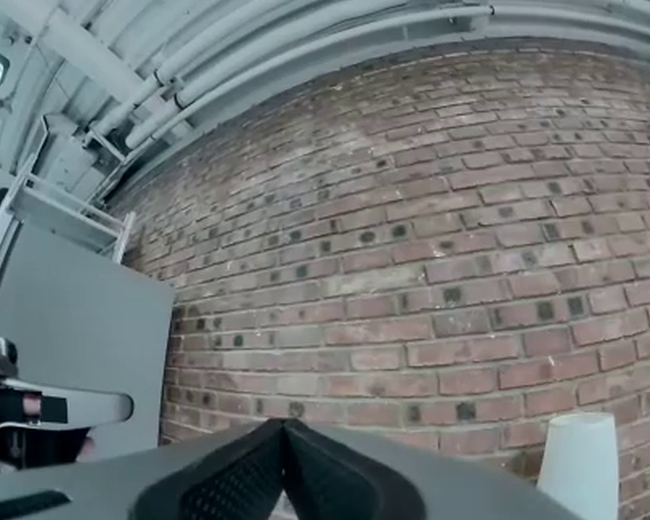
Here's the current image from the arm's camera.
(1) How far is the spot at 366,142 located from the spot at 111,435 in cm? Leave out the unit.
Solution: 113.0
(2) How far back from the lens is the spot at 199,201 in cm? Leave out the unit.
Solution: 98.7
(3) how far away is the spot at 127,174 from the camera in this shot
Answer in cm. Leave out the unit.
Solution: 157.6
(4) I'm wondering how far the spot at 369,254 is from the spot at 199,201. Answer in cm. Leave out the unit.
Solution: 80.2
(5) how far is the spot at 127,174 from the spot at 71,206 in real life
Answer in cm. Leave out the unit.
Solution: 102.9
